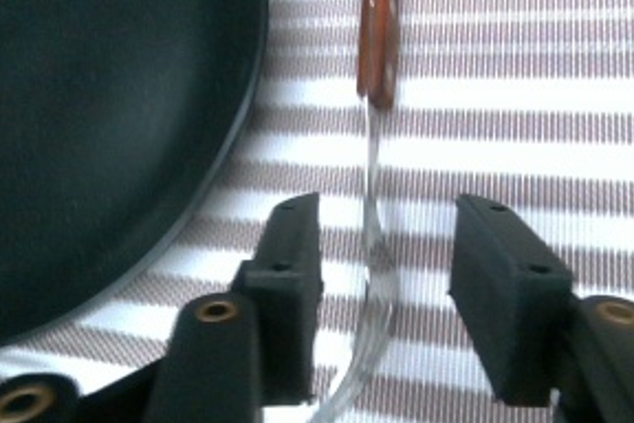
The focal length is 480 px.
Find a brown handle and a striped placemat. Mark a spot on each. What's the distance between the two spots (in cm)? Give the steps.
Brown handle: pixel (377, 40), depth ≈ 16.8 cm
Striped placemat: pixel (520, 124), depth ≈ 15.7 cm
Offset in the image plane ≈ 5.6 cm
Depth offset = 16.8 - 15.7 = 1.1 cm
Distance = √(offset in the image plane² + depth offset²) = √(5.6² + 1.1²) = 5.7 cm
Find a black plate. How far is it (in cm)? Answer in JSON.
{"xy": [71, 58], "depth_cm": 20.1}
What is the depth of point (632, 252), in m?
0.139
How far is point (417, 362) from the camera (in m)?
0.147
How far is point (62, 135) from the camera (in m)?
0.192
